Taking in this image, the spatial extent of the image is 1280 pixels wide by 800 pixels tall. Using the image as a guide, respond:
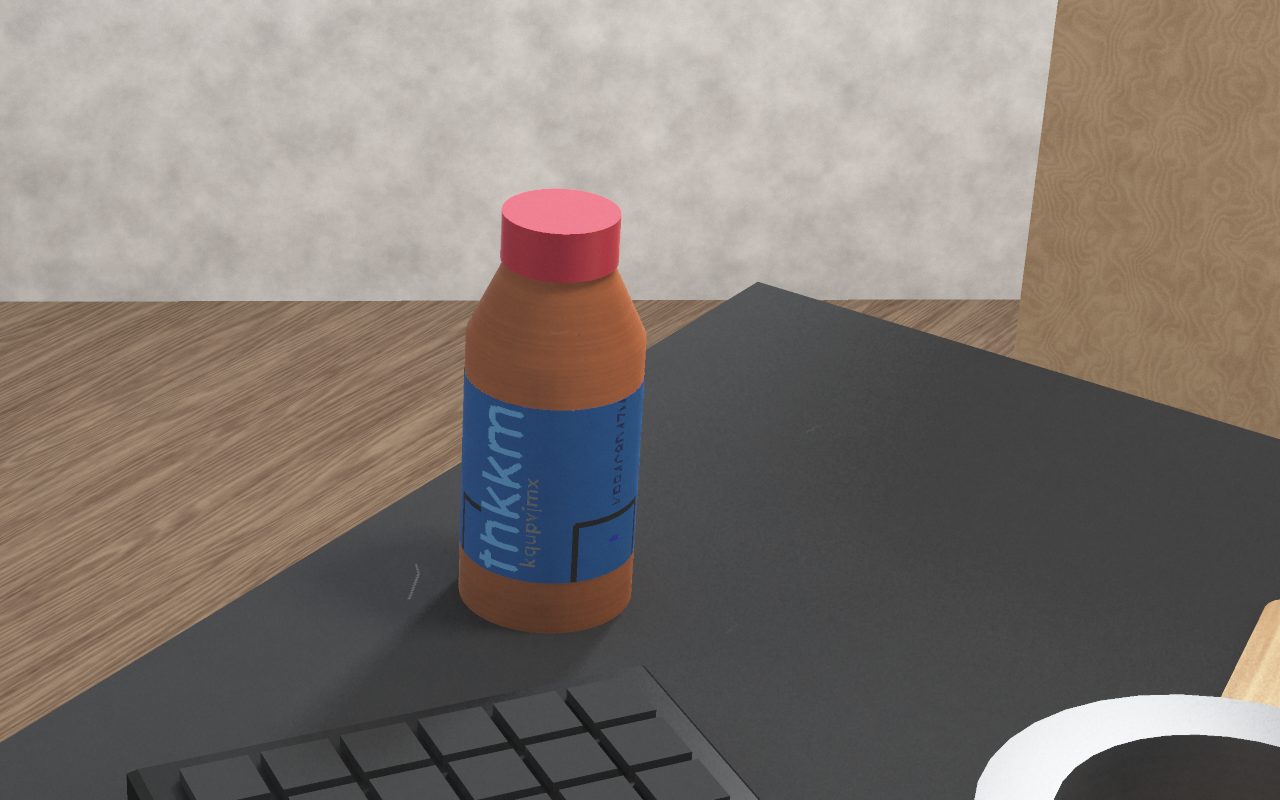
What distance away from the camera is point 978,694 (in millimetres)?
689

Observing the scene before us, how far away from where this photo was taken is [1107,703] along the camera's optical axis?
1.945ft

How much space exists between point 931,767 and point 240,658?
17.6cm

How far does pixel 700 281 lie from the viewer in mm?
3078

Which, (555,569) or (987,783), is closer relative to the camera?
(987,783)

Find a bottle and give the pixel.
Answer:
(552, 421)

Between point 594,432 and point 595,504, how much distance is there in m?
0.021

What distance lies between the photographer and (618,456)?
0.690 meters

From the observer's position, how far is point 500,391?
678 millimetres

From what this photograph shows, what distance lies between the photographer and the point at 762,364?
2.817 ft

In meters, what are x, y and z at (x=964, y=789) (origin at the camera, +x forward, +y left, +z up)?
(0.650, -0.078, -0.093)

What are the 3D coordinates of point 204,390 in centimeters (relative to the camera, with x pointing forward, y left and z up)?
(281.3, 45.2, 1.0)

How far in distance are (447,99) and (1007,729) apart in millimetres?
2325

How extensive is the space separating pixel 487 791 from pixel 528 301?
13.1cm

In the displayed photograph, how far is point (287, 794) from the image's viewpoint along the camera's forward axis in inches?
23.69

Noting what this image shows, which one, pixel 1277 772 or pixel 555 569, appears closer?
pixel 1277 772

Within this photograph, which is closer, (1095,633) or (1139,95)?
(1095,633)

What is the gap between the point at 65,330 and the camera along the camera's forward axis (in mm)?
2925
